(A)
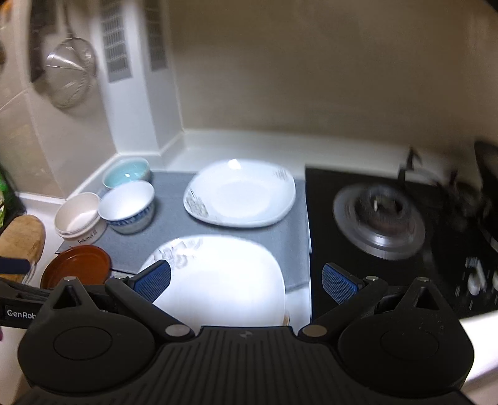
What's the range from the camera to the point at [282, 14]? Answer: 407 mm
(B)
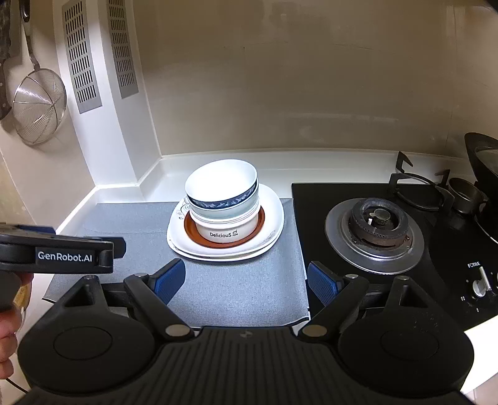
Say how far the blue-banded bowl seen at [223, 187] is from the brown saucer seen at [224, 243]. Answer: 92 mm
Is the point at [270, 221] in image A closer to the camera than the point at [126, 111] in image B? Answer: yes
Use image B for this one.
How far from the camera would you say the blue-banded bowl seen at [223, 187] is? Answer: 361 mm
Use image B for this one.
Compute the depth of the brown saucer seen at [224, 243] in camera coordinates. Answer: 378 mm
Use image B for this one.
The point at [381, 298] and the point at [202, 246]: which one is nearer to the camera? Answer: the point at [381, 298]
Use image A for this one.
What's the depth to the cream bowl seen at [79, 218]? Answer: 420 mm
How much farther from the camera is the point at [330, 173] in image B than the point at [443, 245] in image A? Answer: 226 mm
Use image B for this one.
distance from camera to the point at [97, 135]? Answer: 446 mm
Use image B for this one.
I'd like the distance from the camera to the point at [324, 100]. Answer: 501 mm
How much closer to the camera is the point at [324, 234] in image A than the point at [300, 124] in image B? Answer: 151 mm
